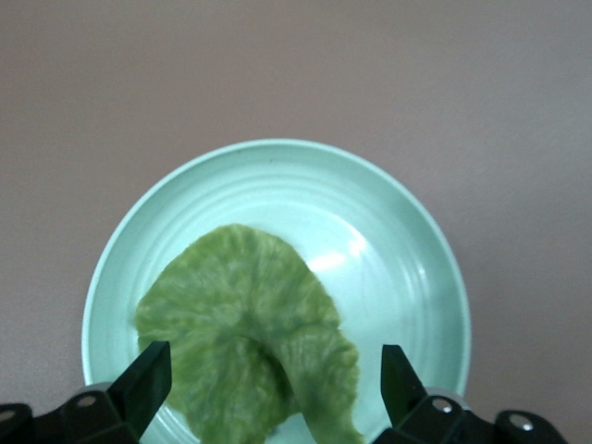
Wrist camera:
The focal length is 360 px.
How far is the leaf at column 250, row 333 located from the plate at column 389, row 231? 103 millimeters
Length of the straight line joining the spot at column 92, row 104 and the spot at column 519, row 379? 322 millimeters
Please report the distance between the lens and the leaf at column 250, row 333. 196 millimeters
How far does the camera sit from the spot at column 92, row 104? 231 millimeters
Please tell me the depth of the plate at column 389, row 231 as seen from the camera. 221 millimeters
Which one is more in the foreground, the spot at column 574, row 349 or the spot at column 309, row 339? the spot at column 309, row 339
